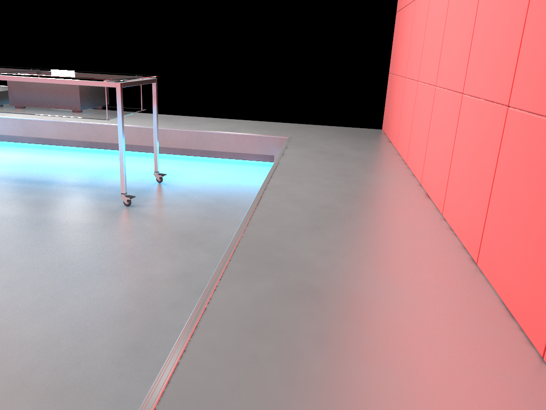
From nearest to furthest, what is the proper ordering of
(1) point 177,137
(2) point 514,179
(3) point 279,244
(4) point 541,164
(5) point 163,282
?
(4) point 541,164 → (2) point 514,179 → (3) point 279,244 → (5) point 163,282 → (1) point 177,137

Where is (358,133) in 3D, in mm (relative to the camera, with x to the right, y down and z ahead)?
(732, -617, 4069)

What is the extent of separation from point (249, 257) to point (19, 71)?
2007 millimetres

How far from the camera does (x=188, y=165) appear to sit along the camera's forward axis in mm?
3673

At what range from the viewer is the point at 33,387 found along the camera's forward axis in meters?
1.23

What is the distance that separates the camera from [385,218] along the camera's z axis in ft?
6.28

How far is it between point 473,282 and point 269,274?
601 mm

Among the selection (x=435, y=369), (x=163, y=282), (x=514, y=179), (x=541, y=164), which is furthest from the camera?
(x=163, y=282)

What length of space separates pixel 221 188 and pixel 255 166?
0.69m

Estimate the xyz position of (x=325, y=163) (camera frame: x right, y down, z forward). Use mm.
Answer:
(316, -248, 2841)

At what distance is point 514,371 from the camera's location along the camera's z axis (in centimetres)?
100

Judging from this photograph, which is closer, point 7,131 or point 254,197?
point 254,197

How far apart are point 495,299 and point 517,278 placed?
120mm

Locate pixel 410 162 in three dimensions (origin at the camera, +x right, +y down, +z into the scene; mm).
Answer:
(817, -252, 2814)

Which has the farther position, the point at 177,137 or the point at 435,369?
the point at 177,137

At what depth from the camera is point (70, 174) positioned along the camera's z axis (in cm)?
324

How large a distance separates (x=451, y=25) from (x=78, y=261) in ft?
6.27

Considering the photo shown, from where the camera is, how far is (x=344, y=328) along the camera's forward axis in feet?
3.68

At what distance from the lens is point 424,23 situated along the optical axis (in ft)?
8.98

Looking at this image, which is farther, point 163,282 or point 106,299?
point 163,282

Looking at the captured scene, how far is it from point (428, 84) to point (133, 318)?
6.15 ft

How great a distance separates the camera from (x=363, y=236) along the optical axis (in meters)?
1.71

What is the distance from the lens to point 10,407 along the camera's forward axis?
1164 mm
